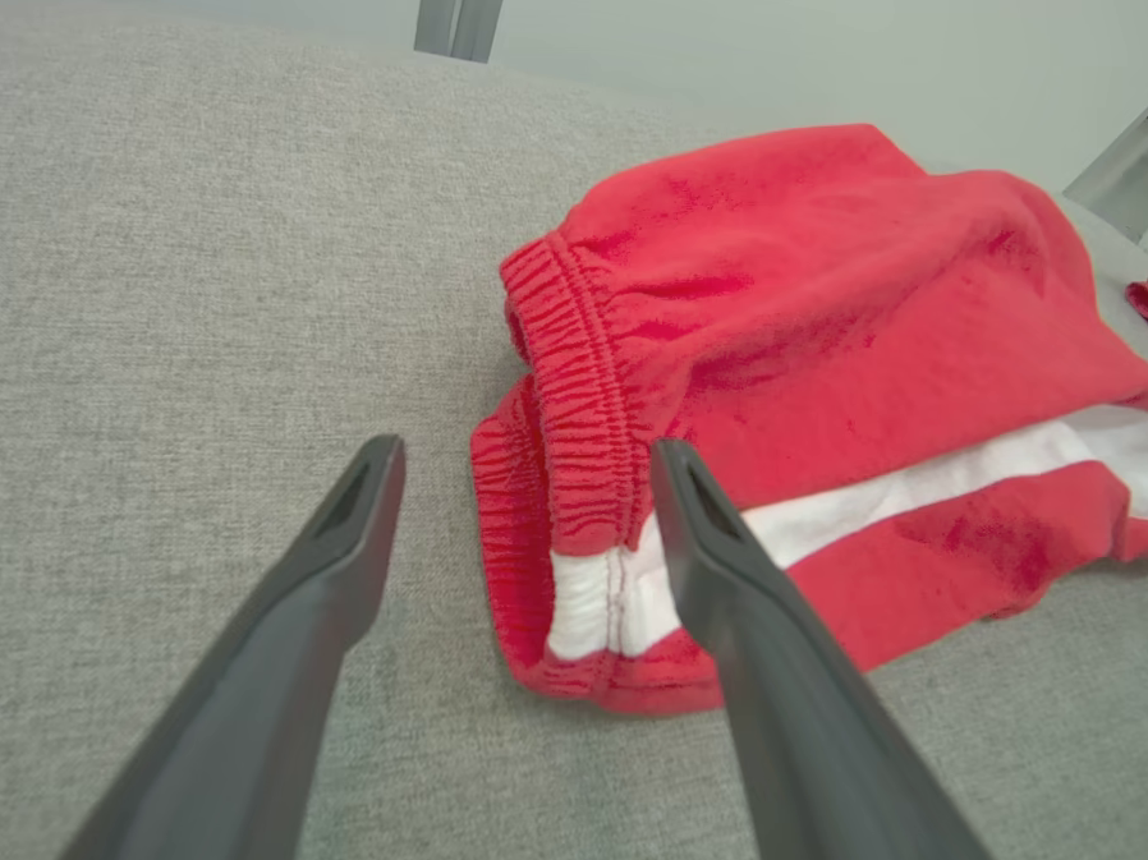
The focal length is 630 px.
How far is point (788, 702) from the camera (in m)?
0.064
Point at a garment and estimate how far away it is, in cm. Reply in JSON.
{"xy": [800, 306], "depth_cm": 13.7}
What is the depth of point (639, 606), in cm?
12.0
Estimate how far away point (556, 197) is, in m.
0.258
